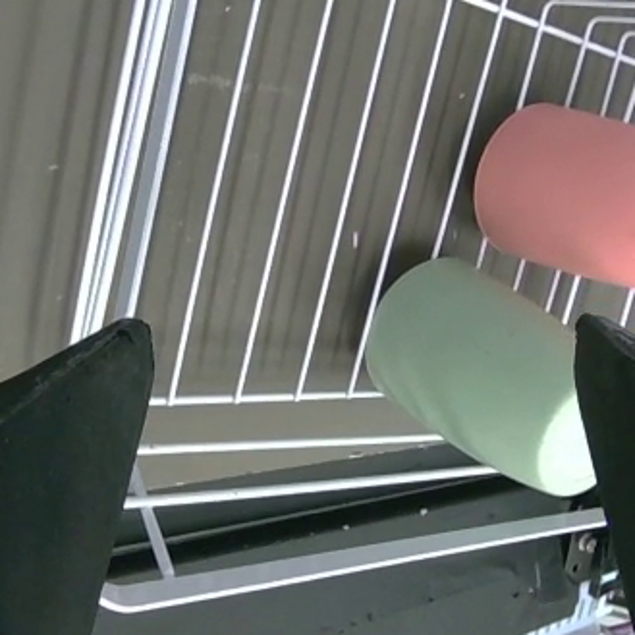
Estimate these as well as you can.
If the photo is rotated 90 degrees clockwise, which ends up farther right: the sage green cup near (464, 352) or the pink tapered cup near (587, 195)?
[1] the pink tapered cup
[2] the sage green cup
[1] the pink tapered cup
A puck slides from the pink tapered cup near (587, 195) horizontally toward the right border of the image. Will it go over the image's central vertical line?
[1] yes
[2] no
[2] no
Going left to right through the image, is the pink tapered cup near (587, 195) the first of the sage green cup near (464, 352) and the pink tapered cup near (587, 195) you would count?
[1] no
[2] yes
[1] no
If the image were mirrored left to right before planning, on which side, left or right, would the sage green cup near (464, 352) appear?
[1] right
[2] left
[2] left
